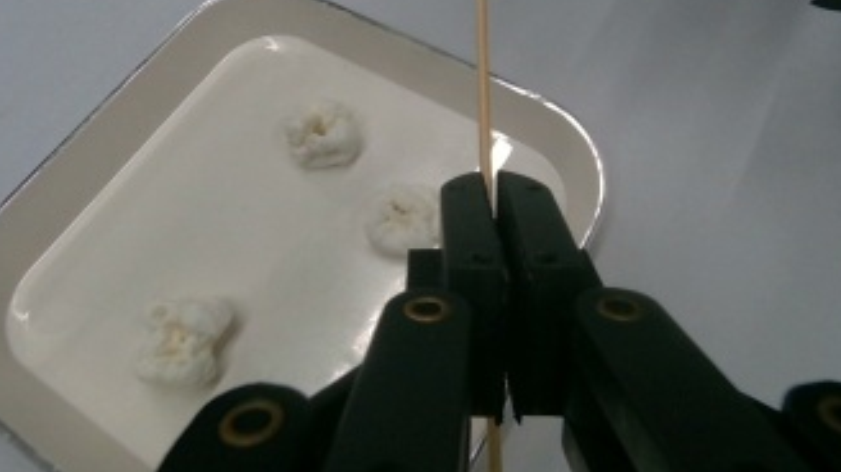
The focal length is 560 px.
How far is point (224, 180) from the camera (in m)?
0.180
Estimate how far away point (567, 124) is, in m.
0.166
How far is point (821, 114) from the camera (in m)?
0.184
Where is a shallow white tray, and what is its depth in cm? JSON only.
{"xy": [170, 209], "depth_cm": 17.6}
